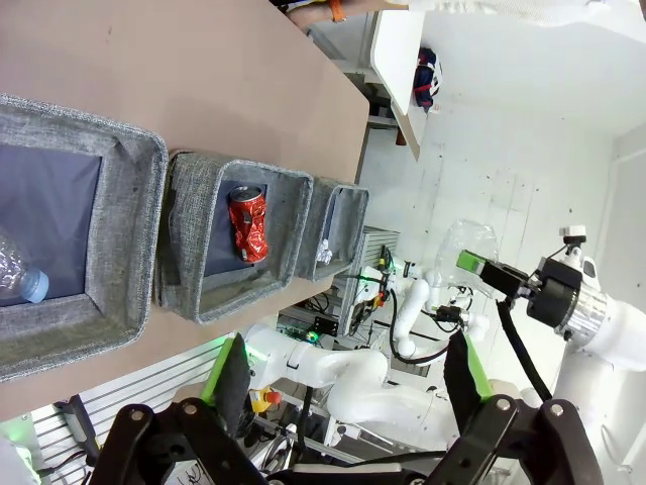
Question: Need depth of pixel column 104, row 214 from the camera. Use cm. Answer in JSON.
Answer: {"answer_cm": 35.6}

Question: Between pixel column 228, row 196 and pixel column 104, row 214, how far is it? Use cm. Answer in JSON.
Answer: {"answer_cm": 23.2}

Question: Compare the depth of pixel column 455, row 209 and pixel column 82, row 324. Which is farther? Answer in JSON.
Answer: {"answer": "pixel column 455, row 209"}

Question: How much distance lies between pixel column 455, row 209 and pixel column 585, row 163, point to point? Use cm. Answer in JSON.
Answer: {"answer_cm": 147.4}

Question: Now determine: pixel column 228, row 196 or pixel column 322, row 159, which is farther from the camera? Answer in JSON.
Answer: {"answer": "pixel column 322, row 159"}

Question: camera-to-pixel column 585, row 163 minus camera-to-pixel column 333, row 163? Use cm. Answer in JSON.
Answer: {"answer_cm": 199.4}

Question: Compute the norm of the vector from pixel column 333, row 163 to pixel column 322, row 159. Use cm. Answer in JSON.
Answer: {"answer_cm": 7.0}

